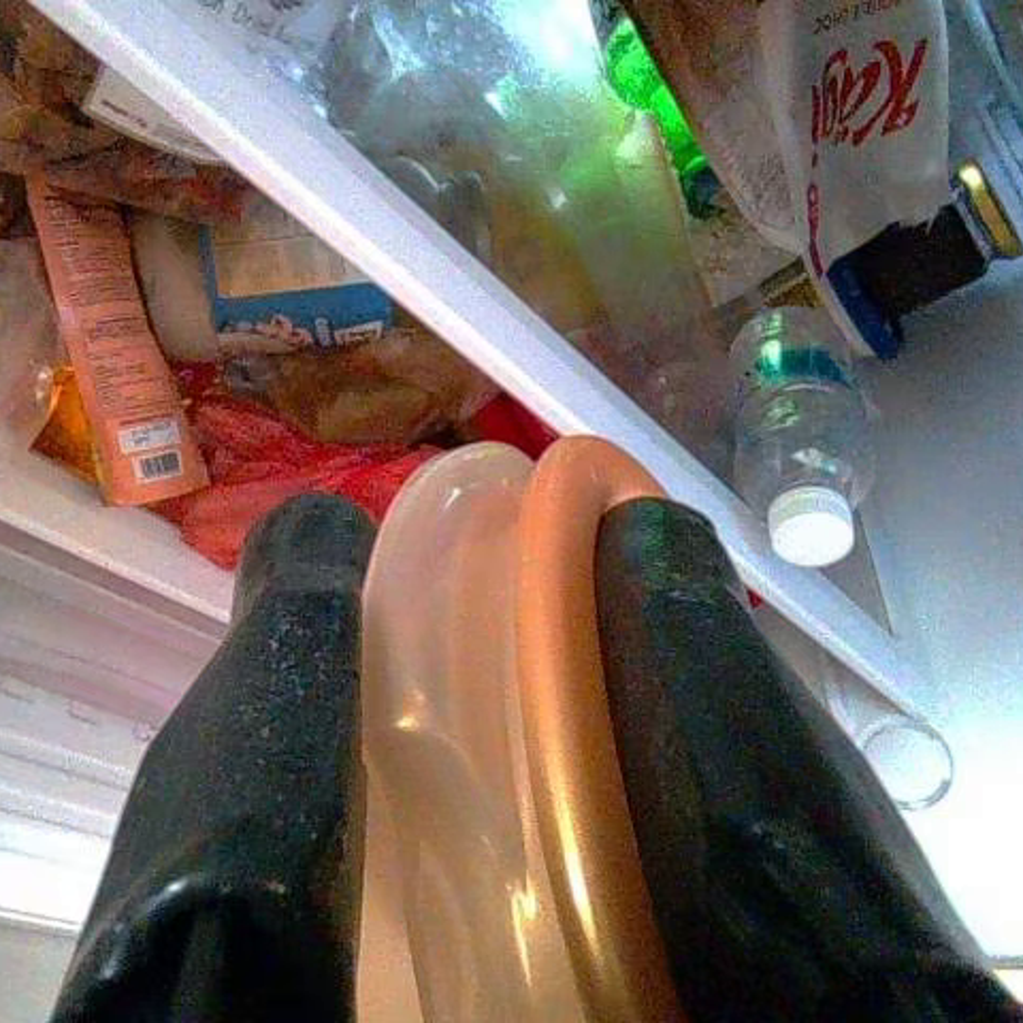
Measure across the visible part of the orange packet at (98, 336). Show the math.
Real size ~ 3.6 cm
Edges: (66, 345), (149, 324)
Apparent size = sqrt((149 - 66)**2 + (345 - 324)**2) = 86 px
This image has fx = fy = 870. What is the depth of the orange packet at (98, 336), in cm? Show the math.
Distance = focal length * real size / apparent size = 870 * 3.6 / 86 = 36.4 cm
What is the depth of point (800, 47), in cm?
35.1
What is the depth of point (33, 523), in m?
0.37
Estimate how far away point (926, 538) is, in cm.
49.8
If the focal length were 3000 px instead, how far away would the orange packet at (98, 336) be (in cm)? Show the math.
Distance = focal length * real size / apparent size = 3000 * 3.6 / 86 = 125.6 cm
